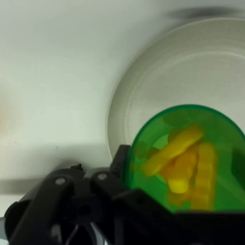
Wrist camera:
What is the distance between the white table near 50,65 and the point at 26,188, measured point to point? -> 190 mm
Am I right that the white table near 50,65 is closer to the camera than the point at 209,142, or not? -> nope
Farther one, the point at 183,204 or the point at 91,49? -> the point at 91,49
